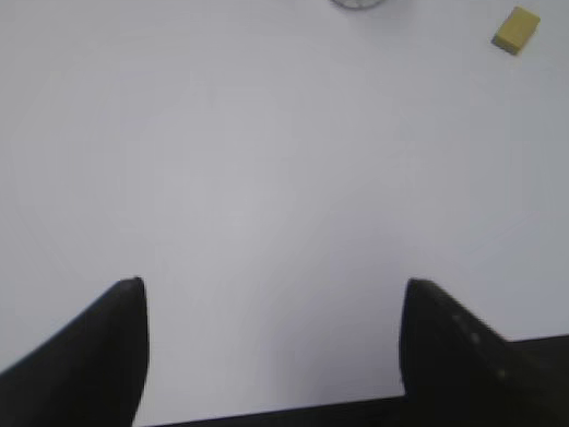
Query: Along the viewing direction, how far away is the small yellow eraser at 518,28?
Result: The small yellow eraser at 518,28 sits about 41.1 centimetres away.
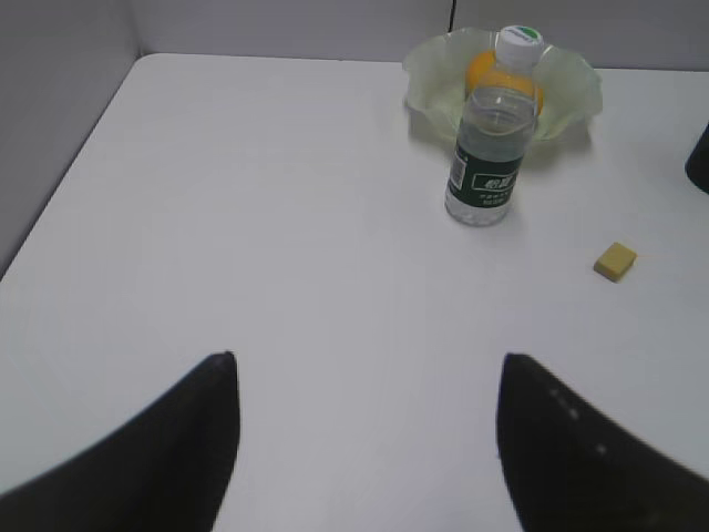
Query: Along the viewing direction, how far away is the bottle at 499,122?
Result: The bottle at 499,122 sits about 42.7 centimetres away.
